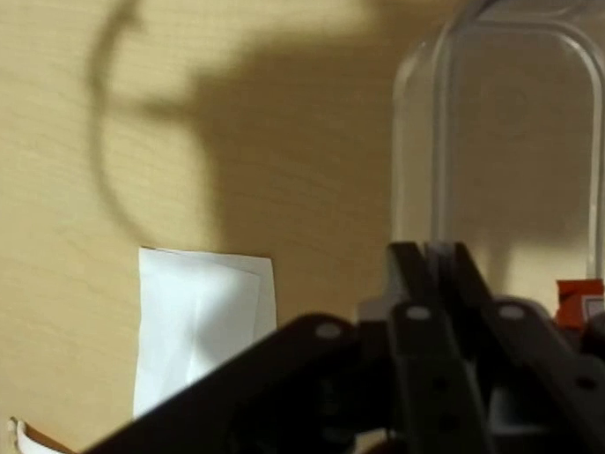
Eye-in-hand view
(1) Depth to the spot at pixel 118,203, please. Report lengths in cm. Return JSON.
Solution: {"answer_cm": 44.3}
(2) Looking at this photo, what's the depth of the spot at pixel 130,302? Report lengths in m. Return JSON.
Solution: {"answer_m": 0.467}
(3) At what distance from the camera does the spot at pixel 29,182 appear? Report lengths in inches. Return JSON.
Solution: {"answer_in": 18.2}
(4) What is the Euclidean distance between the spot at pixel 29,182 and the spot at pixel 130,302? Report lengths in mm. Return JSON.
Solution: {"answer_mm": 111}
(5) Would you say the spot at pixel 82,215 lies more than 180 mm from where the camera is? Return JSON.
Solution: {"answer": true}
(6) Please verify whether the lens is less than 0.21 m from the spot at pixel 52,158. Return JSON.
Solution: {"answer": false}
